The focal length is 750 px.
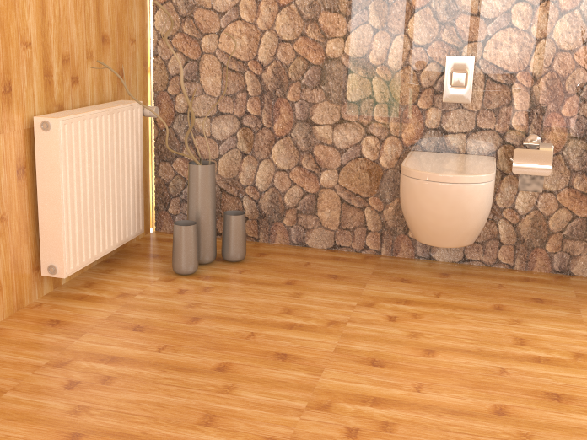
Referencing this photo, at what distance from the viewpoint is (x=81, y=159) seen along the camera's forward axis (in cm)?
280

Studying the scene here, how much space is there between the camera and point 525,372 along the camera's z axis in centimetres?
239

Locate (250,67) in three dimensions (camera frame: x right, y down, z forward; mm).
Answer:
(-197, -708, 3442)

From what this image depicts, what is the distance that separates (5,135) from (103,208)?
22.5 inches

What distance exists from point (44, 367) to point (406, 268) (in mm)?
1672

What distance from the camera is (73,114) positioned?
9.03 ft

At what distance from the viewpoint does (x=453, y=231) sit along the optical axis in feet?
9.77

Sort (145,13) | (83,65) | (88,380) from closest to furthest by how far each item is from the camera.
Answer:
(88,380) → (83,65) → (145,13)

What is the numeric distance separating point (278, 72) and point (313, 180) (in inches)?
20.7

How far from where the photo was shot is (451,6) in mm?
3161

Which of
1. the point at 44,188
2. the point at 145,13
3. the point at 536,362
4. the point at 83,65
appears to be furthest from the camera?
the point at 145,13

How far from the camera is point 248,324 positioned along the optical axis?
2.67m

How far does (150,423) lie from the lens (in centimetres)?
200

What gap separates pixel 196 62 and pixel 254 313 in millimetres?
1346

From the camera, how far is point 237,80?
347 cm

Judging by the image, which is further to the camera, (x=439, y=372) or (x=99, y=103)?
(x=99, y=103)

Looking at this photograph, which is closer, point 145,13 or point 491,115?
point 491,115

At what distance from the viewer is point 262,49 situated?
341cm

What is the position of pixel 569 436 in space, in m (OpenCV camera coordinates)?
(0.74, 0.58, 2.02)

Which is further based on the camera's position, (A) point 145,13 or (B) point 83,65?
(A) point 145,13

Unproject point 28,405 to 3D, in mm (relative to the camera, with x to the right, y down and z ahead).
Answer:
(-735, 515, 2065)

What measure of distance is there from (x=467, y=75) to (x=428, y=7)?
335 millimetres

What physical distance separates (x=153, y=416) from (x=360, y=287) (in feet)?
4.18
